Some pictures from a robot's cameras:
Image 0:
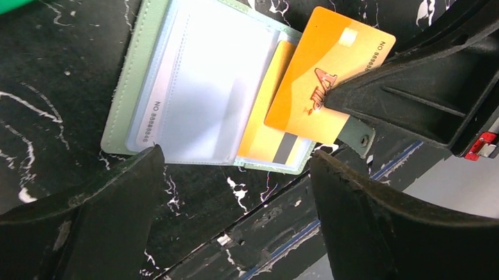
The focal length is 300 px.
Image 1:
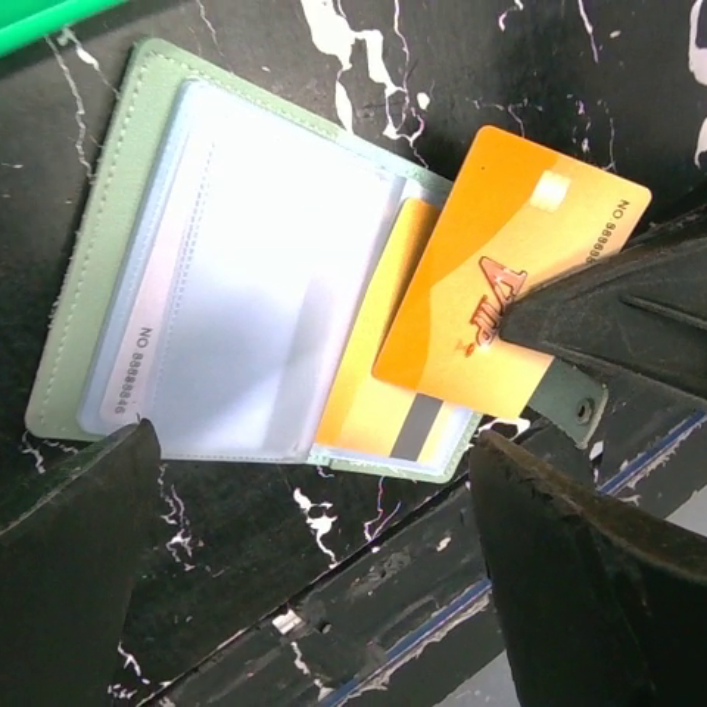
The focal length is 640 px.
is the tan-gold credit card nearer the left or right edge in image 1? Right
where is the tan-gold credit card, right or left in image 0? Right
